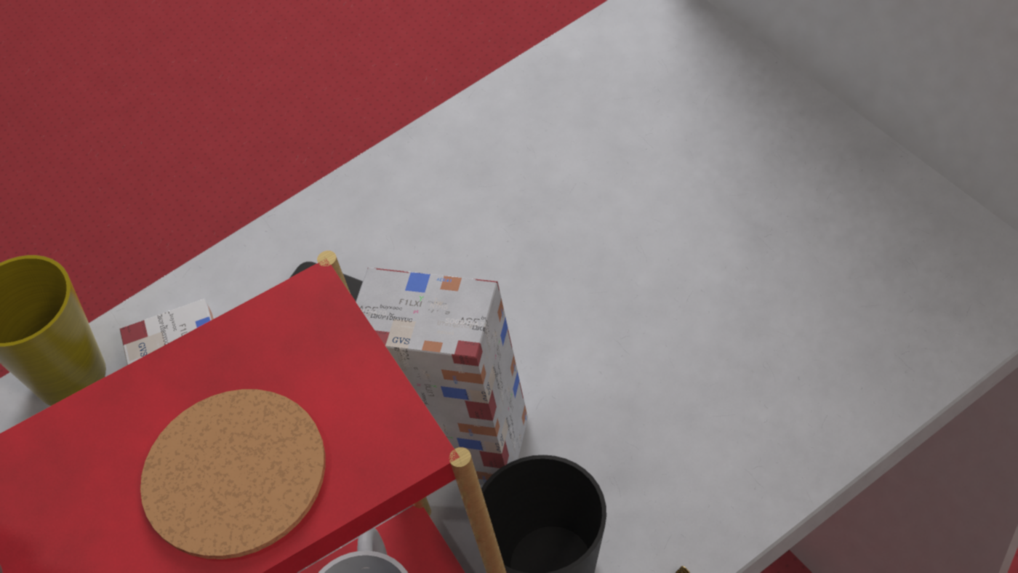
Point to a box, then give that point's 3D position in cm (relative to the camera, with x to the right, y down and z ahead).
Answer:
(453, 357), at (-3.6, 4.6, 89.4)

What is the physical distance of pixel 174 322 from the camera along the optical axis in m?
1.130

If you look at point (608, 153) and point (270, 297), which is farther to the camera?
point (608, 153)

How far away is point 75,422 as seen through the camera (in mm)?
732

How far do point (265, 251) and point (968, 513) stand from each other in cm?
79.8

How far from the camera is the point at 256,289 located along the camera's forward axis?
1178 millimetres

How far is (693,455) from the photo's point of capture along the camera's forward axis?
1033 mm

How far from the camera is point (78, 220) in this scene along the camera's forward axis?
99.96 inches

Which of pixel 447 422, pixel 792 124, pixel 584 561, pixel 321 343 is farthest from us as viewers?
pixel 792 124

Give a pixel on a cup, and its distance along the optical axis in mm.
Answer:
(56,346), 1059 mm

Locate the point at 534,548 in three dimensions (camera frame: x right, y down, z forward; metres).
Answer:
(0.019, 0.191, 1.000)

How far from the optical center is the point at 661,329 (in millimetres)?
1103

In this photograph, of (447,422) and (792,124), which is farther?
(792,124)

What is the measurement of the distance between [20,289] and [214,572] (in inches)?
20.37

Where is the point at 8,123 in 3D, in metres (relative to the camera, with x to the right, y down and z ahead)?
(-0.990, -0.323, 2.714)

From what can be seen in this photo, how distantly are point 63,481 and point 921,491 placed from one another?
107.5 centimetres

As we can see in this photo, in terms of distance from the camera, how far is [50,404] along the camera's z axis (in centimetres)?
112.9

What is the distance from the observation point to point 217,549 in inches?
26.49

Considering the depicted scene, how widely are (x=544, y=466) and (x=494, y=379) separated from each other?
0.073 metres
